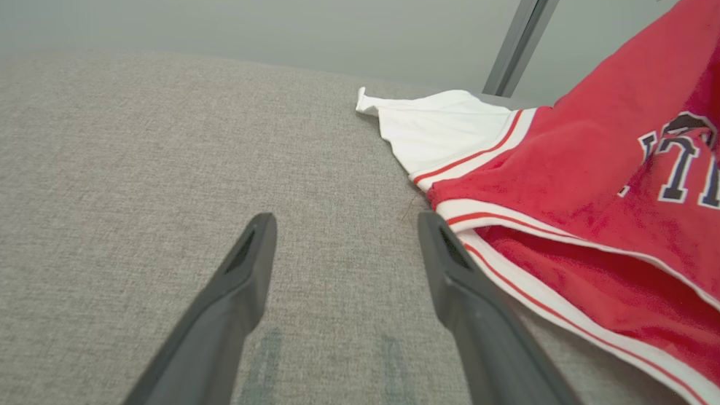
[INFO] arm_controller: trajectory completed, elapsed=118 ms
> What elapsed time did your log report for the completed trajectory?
The log reported an elapsed time of 118 ms.
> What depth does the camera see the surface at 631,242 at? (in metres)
Somewhere near 0.187 m.
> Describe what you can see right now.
I see my two dark gripper fingers over a grey woven surface, with a piece of red fabric with white trim and lettering lying on the right and a pale wall behind.
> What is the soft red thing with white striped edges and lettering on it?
A piece of clothing, possibly a jersey
